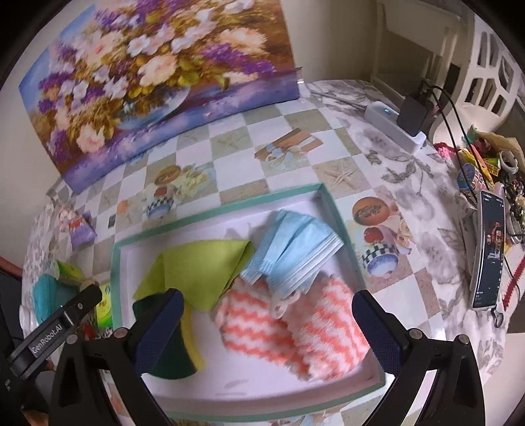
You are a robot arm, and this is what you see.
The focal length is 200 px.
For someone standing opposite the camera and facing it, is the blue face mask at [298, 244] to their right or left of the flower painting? left
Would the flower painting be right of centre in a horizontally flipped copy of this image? yes
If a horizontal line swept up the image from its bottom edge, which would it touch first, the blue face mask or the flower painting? the blue face mask
